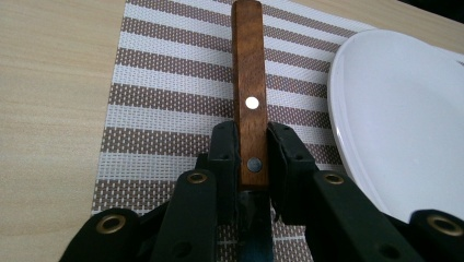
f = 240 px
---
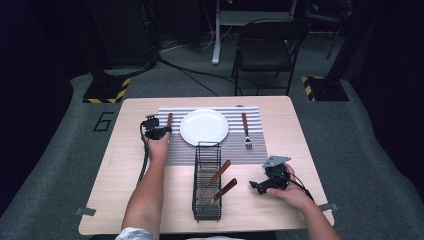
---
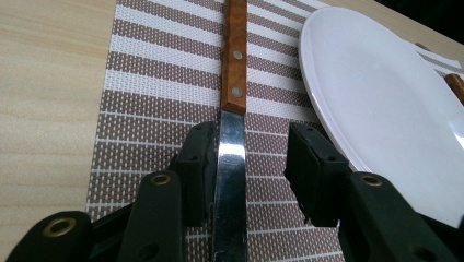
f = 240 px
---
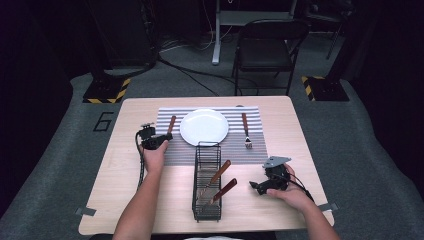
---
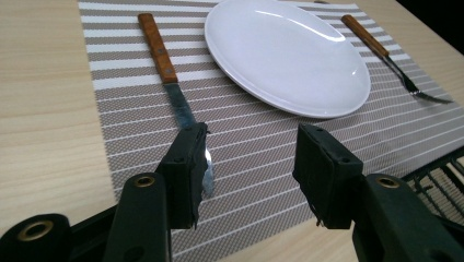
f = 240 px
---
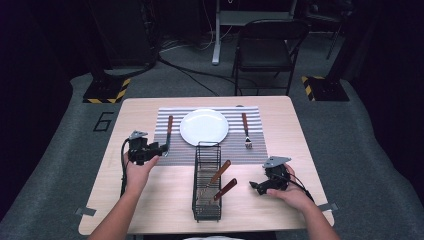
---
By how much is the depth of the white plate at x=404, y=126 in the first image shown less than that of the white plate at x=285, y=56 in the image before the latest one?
0.120 m
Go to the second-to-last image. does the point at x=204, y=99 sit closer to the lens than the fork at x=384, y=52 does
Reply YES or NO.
YES
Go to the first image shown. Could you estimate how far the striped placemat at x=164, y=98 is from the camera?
approx. 0.115 m
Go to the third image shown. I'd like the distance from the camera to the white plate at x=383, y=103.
approx. 0.197 m
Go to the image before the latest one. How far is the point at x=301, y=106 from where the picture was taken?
approx. 0.224 m
